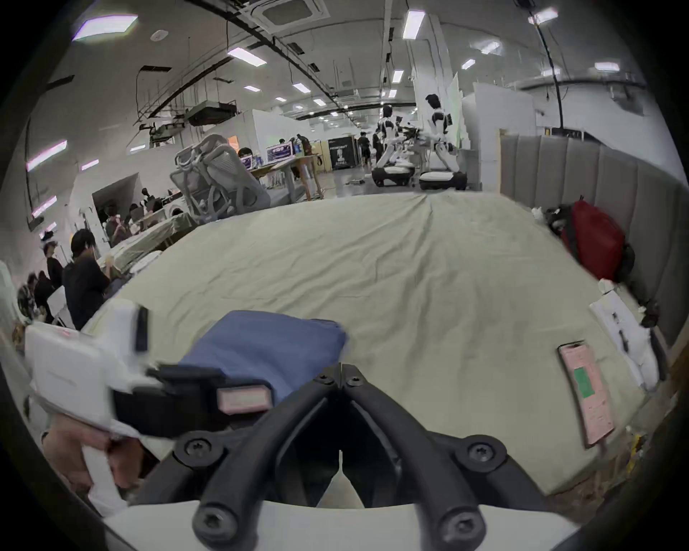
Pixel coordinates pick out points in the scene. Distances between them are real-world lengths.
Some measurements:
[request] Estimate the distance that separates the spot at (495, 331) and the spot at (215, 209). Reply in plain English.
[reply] Straight-line distance, the spot at (495, 331) to the spot at (215, 209): 213 centimetres.
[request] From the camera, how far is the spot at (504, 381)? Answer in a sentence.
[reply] The distance between the camera and the spot at (504, 381) comes out to 18 centimetres.
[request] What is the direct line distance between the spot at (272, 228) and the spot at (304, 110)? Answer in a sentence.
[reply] In the real scene, the spot at (272, 228) and the spot at (304, 110) are separated by 780 centimetres, point to point.
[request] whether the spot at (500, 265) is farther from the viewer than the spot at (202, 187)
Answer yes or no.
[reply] No
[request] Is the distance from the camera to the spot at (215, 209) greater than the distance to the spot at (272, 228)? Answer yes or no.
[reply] Yes
